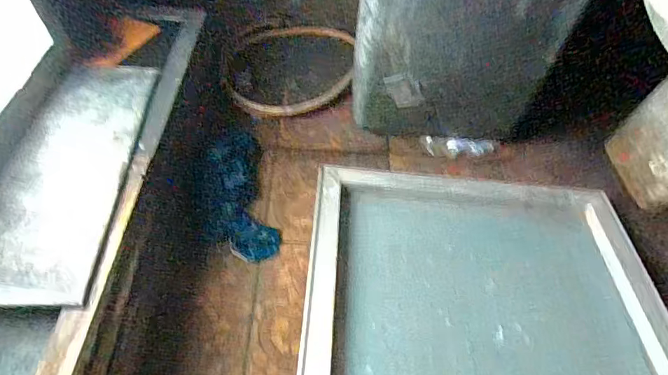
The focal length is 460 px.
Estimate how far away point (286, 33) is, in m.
0.914
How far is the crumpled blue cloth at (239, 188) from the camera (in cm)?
71.6
